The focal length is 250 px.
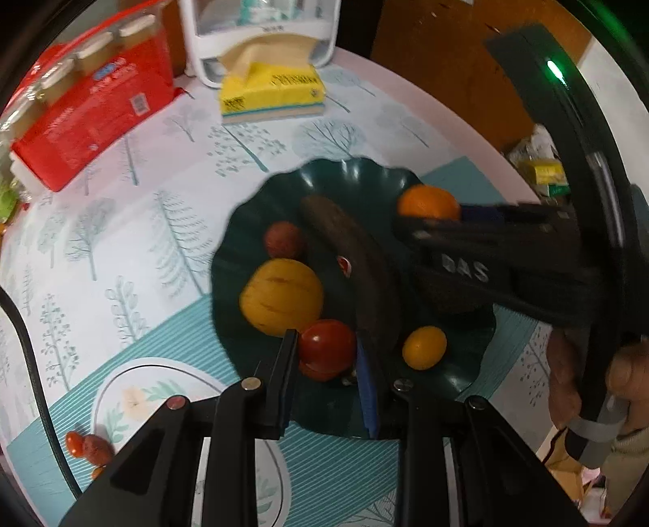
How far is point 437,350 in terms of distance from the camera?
160mm

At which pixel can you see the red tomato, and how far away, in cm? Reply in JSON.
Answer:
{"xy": [327, 345], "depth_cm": 10.8}

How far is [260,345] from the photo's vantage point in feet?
0.537

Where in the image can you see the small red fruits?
(87, 446)

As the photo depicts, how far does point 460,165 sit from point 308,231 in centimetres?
24.3

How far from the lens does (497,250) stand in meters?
0.066

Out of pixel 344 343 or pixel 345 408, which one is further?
pixel 345 408

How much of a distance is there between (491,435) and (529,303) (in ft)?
0.135

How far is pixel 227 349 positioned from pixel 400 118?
36.6cm

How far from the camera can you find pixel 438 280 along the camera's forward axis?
0.299 feet

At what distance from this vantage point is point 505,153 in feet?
3.723

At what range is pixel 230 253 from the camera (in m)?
0.181

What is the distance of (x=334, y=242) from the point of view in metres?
0.182

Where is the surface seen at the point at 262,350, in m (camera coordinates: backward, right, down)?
(-0.162, -0.042, 0.052)

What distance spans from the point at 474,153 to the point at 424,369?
0.331 meters

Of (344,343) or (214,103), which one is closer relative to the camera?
(344,343)

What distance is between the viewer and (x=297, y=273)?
149 mm

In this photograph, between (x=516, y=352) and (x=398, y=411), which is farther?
(x=516, y=352)

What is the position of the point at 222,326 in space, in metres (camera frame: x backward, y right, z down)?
(-0.157, -0.069, 0.035)
